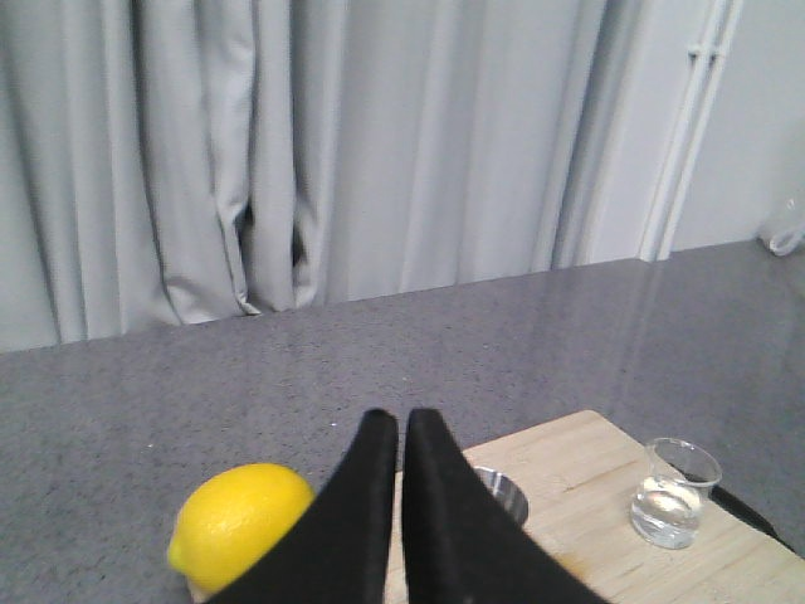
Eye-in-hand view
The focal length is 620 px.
### how far left right up down to get on the yellow lemon at x=235, y=516
In cm, please.
left by 9.1 / down by 17.6

### Does the TCP fall short of the yellow lemon at x=235, y=516 after 10 centimeters along its heading? Write 1 for yes and 0 for no.
1

